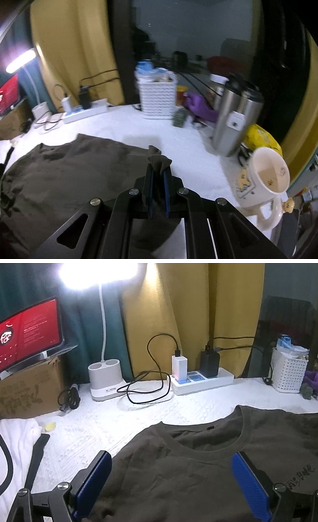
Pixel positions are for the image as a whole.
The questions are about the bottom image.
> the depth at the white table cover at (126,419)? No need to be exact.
Roughly 328 mm
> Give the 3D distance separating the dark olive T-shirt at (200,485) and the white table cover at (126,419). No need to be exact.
Roughly 199 mm
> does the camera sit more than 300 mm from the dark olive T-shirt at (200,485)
No
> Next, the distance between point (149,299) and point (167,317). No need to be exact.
Roughly 61 mm
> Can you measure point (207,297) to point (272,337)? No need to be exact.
Roughly 220 mm
